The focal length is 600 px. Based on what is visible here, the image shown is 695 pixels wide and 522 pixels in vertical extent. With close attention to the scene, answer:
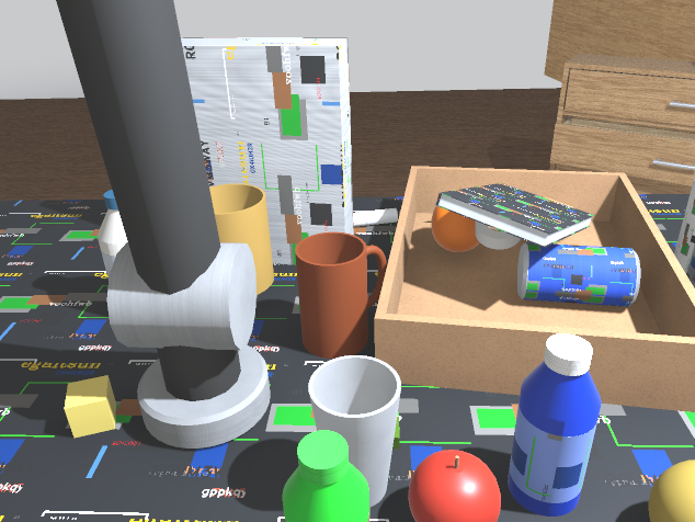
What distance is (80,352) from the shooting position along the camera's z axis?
64.5cm

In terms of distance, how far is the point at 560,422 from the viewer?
1.336ft

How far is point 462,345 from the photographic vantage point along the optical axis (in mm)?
552

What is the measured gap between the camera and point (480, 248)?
815 mm

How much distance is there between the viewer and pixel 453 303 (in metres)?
0.701

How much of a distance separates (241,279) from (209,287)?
39 mm

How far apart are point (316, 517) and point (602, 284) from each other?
1.445 feet

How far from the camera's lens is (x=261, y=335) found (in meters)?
0.663

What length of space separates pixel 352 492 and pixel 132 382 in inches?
12.95

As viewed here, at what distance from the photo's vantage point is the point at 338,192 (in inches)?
28.77

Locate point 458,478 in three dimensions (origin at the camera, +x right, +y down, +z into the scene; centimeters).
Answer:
(7.6, 14.9, 41.2)

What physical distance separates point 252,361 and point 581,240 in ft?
1.646

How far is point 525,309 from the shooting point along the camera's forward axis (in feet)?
2.248

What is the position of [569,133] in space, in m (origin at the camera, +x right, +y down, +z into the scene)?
(0.724, -0.417, 1.956)

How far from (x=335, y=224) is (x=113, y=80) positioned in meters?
0.412

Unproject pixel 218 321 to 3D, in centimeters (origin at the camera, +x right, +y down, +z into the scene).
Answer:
(-10.0, 4.7, 46.5)

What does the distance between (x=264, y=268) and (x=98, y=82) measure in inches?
15.11

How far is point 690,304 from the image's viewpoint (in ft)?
1.859
